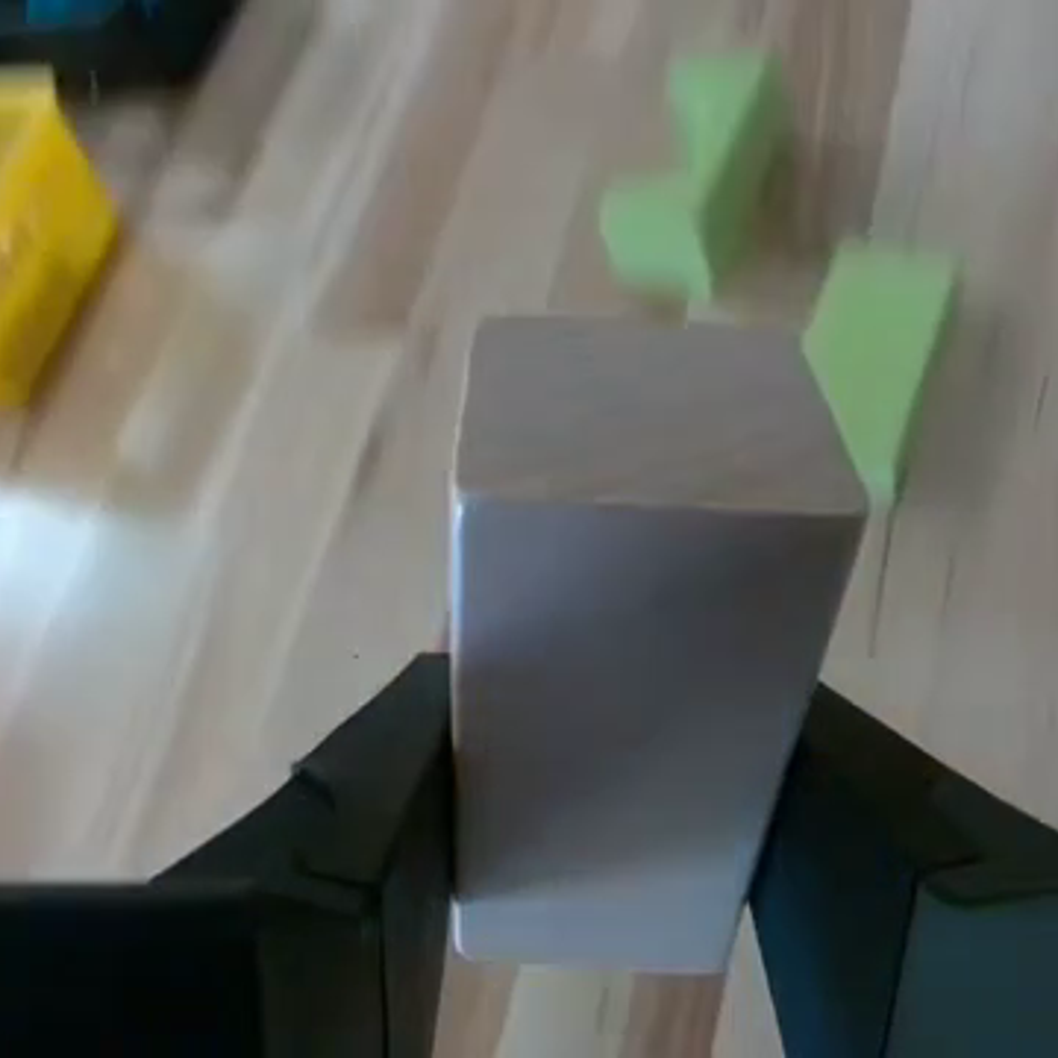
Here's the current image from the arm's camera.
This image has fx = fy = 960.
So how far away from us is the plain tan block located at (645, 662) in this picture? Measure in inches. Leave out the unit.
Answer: 2.9
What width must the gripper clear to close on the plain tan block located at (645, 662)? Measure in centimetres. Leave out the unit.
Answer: 2.9
